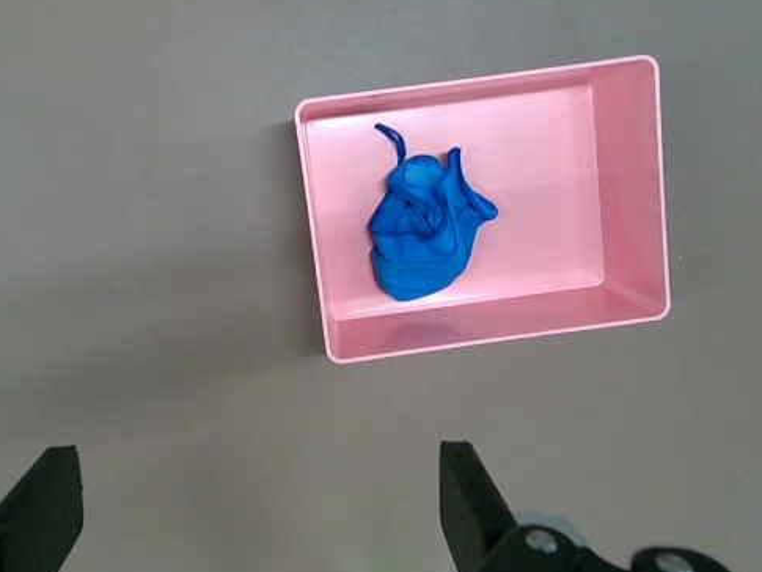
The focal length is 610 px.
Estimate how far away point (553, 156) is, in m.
0.628
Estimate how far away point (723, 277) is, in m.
0.648
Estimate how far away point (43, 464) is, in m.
0.138
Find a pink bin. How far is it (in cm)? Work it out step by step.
Location: (560, 143)
Edge pixels: (311, 232), (662, 187)
Span in the image = √((662 - 311)² + (232 - 187)²) = 354 px
Physical span ≈ 33.1 cm
Depth = focal length × physical span / span in the image = 610 × 33.1 / 354 = 57.0 cm
